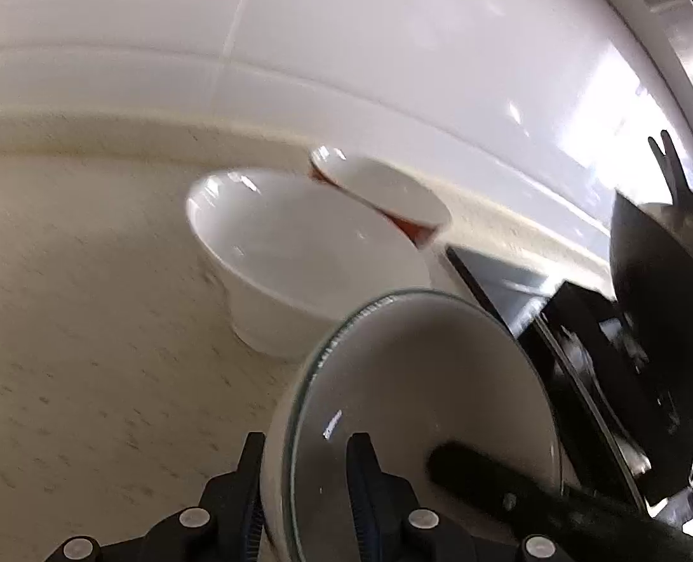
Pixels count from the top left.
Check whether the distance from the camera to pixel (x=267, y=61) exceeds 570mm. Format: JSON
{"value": false}

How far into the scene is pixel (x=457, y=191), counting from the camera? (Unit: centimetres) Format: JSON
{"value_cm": 41.8}

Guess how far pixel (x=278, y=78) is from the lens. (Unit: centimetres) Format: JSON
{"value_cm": 28.4}

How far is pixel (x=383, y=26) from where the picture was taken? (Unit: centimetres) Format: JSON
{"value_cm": 27.7}

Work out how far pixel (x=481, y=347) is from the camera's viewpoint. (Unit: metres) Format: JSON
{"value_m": 0.125}

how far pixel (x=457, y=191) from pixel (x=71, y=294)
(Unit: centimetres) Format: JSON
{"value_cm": 37.8}

